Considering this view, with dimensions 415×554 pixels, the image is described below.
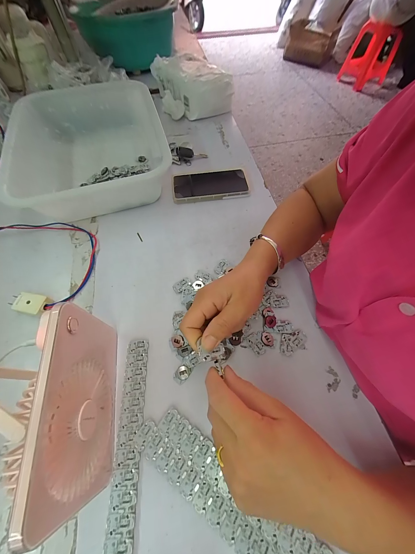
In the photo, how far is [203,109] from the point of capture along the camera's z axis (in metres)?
0.572

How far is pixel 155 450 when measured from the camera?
251 millimetres

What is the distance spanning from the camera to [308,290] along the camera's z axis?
0.351 m

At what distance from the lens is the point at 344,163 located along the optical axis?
0.893 feet

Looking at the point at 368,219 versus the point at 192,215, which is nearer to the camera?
the point at 368,219

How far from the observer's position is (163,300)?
1.135 ft

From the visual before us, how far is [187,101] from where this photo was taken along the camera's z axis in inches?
22.08

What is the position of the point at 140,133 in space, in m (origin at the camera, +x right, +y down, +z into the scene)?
(-0.183, -0.390, 0.576)

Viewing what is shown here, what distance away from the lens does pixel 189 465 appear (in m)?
0.244

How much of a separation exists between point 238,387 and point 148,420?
0.142 meters

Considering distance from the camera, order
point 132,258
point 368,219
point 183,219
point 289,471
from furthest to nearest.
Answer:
point 183,219
point 132,258
point 368,219
point 289,471

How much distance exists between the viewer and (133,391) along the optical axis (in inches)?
11.14

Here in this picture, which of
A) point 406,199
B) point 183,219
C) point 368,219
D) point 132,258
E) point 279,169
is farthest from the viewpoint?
point 279,169

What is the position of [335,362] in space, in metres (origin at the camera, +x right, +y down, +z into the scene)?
(0.180, 0.120, 0.297)

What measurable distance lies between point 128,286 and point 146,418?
0.649 feet

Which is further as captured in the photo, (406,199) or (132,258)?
(132,258)

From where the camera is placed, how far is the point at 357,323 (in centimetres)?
22.0

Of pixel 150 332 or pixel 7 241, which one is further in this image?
pixel 7 241

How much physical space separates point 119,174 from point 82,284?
27.5cm

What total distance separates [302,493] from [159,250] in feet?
1.163

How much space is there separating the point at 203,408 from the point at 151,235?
0.303 m

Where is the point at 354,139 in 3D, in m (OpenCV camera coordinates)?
(0.190, -0.177, 0.274)

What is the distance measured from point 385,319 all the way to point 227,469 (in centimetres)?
18.9
